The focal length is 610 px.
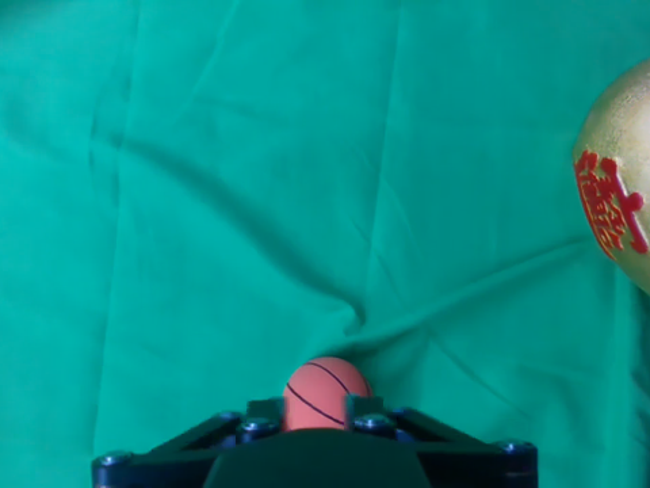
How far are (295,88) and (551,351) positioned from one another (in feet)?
0.835

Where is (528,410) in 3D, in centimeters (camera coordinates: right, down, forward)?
(14.1, 11.5, 42.6)

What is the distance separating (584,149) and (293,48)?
203 millimetres

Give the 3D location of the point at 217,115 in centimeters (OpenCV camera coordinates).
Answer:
(-7.5, -8.9, 42.4)

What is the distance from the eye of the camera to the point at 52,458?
42.4 centimetres

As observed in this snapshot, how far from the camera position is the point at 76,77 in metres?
0.423

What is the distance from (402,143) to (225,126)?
4.88 inches

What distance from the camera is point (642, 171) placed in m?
0.329

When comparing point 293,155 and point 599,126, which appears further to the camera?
point 293,155

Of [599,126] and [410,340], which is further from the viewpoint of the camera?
[410,340]

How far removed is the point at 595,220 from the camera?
0.372 metres

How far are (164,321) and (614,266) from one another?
0.314m

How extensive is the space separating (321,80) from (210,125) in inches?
3.28

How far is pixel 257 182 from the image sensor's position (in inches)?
16.71

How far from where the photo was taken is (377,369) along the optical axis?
42.5cm

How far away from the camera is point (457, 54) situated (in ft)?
1.395

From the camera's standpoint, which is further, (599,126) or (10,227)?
(10,227)

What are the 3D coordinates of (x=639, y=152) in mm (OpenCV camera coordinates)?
(169, -49, 329)

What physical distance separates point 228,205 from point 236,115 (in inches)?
2.46

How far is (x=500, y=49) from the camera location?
425mm

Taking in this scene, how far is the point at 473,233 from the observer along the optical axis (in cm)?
42.5
